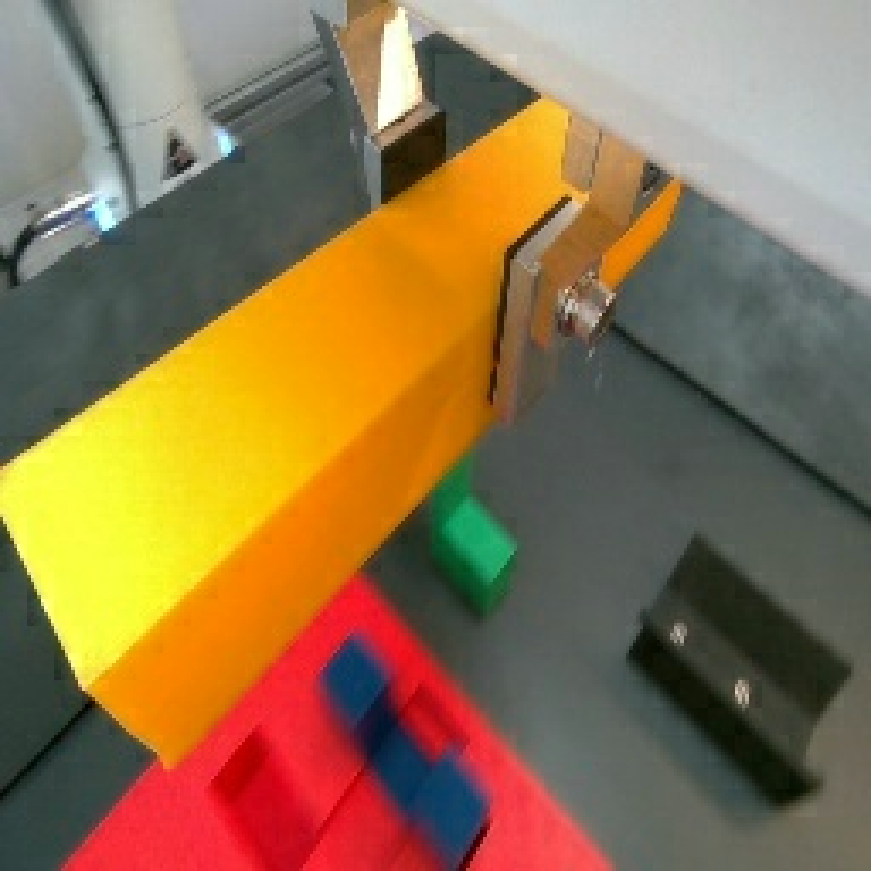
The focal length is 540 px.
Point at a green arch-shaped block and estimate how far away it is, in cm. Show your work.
Pixel: (474, 546)
Endpoints: (432, 557), (499, 523)
Apparent size = √((499 - 432)² + (557 - 523)²) = 75 px
Physical size ≈ 6.1 cm
Distance from the camera = focal length × physical size / apparent size = 540 × 6.1 / 75 = 43.9 cm
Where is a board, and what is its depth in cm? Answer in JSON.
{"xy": [294, 733], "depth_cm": 32.7}
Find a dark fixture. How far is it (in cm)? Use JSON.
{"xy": [740, 668], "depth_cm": 39.5}
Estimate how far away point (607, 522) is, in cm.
46.3
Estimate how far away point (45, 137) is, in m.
0.745
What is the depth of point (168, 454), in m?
0.103
